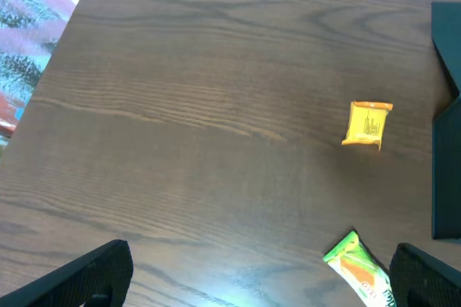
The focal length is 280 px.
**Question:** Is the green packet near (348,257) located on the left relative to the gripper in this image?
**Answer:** No.

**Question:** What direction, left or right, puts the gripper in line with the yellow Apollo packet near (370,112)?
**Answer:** right

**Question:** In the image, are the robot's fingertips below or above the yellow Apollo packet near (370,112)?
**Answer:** Below.

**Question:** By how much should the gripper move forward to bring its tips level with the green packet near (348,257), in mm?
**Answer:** 207

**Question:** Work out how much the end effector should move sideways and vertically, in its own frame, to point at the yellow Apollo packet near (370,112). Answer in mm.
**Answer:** 169 right, 56 down

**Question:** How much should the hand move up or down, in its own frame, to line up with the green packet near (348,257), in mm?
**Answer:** 214 down

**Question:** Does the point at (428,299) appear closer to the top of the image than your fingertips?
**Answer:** No.

